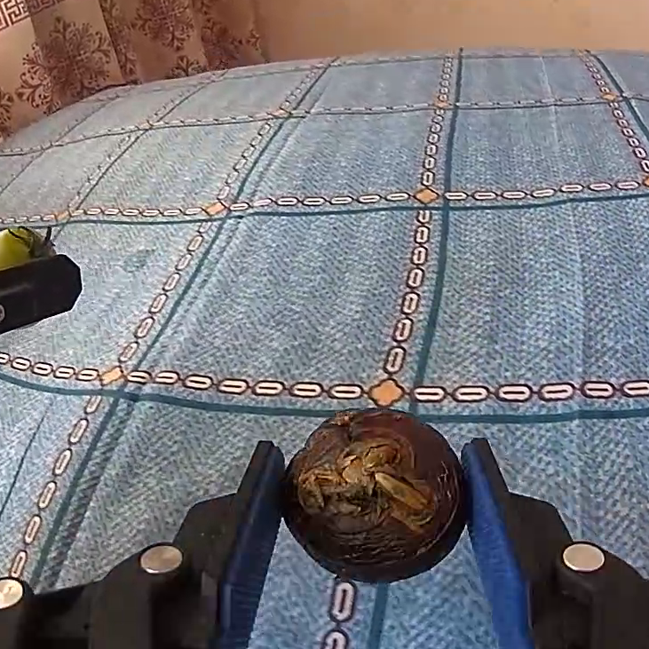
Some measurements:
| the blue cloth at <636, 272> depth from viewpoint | 0.226 meters |
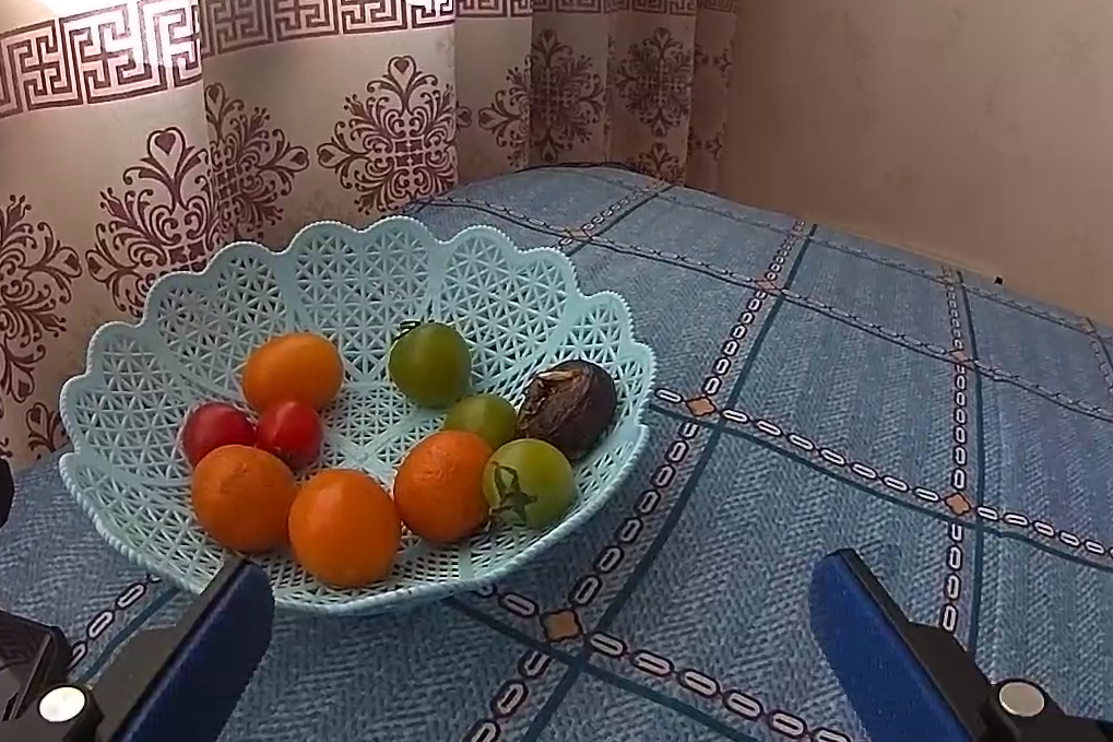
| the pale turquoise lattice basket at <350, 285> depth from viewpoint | 0.317 meters |
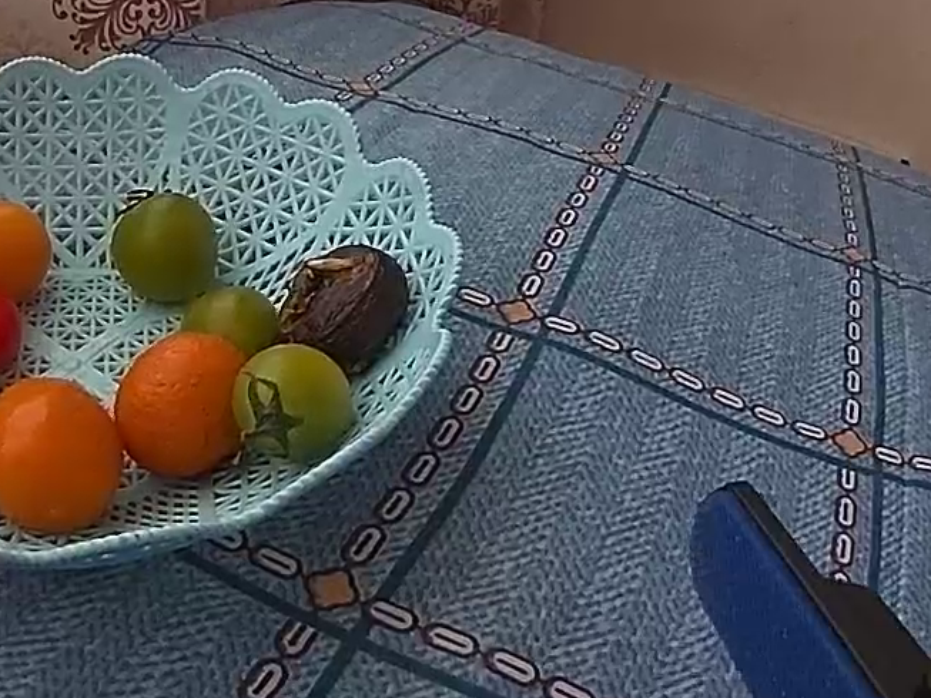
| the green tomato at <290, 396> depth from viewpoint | 0.198 meters |
